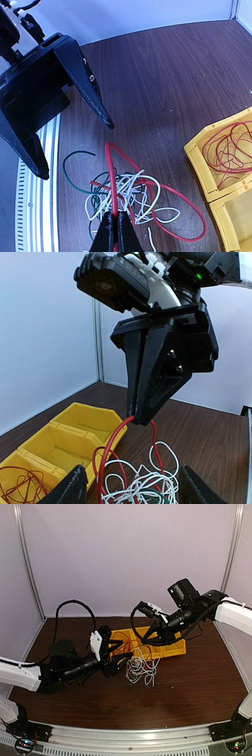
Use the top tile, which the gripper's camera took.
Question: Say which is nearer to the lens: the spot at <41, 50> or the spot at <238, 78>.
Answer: the spot at <41, 50>

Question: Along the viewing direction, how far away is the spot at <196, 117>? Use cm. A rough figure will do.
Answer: 39 centimetres

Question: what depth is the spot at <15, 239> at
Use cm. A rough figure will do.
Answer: 32 centimetres

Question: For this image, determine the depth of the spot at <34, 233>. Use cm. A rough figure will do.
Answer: 32 centimetres

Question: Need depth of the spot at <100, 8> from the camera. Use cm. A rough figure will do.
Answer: 54 centimetres

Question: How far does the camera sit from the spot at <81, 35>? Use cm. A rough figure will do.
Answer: 62 centimetres

